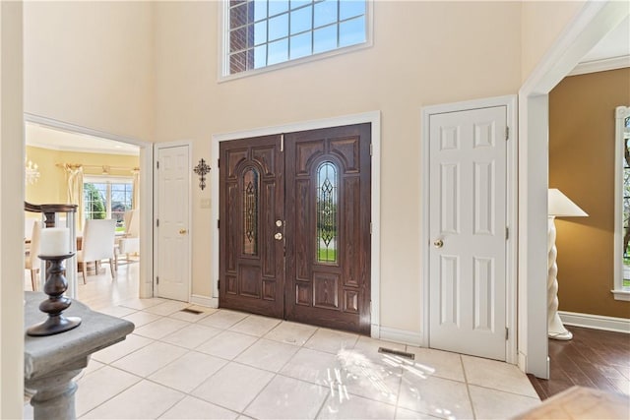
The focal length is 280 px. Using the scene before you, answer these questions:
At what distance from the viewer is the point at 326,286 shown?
9.57 feet

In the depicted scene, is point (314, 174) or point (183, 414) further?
point (314, 174)

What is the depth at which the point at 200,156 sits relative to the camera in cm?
358

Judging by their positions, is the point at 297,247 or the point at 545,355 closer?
the point at 545,355

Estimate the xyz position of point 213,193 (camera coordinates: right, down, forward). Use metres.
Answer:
(-1.26, -0.21, 3.49)

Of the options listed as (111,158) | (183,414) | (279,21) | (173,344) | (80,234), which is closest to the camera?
(183,414)

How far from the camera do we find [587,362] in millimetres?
2289

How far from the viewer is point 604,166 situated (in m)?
2.83

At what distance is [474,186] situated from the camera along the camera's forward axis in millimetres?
2369

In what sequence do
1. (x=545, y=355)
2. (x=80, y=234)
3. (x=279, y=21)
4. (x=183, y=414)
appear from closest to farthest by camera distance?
1. (x=183, y=414)
2. (x=545, y=355)
3. (x=279, y=21)
4. (x=80, y=234)

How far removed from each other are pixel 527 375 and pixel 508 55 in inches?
97.8

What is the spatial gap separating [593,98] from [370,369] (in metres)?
3.46

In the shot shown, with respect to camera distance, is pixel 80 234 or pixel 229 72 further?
pixel 80 234

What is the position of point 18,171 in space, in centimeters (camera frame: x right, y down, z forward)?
(-69, -9, 66)

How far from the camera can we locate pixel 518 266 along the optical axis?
225cm

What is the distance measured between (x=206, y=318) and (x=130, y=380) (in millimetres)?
1162

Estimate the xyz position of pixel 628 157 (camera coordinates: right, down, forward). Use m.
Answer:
(3.22, -0.54, 2.89)

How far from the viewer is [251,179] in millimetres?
3299

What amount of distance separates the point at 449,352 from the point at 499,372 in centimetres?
38

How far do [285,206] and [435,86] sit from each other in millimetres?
1839

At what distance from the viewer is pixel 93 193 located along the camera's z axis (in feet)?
24.0

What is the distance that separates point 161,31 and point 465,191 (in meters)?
4.36

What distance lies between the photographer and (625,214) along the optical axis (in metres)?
2.92
